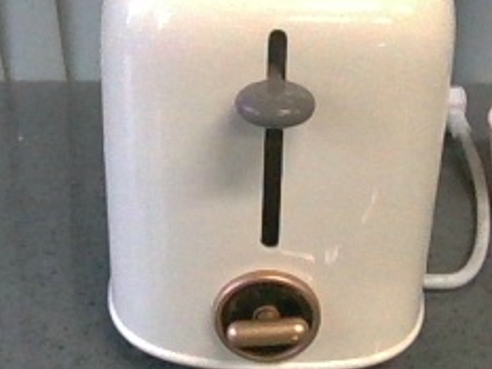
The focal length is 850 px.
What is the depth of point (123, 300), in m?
0.34
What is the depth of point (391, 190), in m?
0.29
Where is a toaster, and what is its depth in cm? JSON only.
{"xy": [277, 74], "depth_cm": 26.9}
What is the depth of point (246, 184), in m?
0.29
